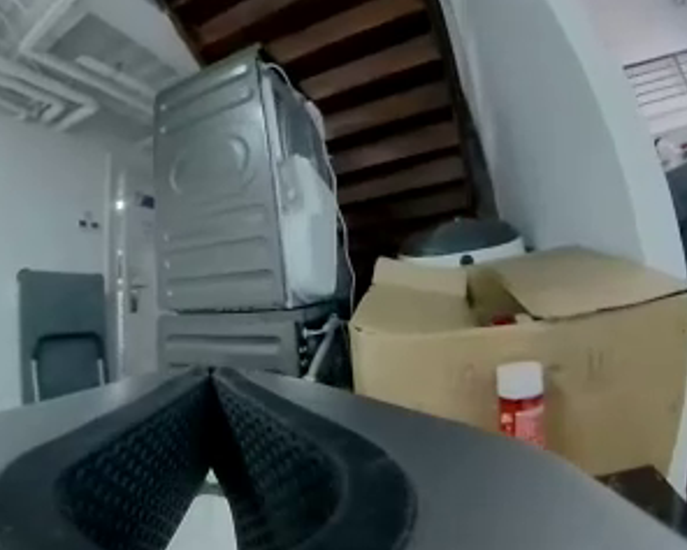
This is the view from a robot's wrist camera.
Question: Do you see an open cardboard box anywhere? (yes/no)
Answer: yes

Question: Along the viewing direction, how far away is the point at (467,145) (cm)? Number only.
Answer: 204

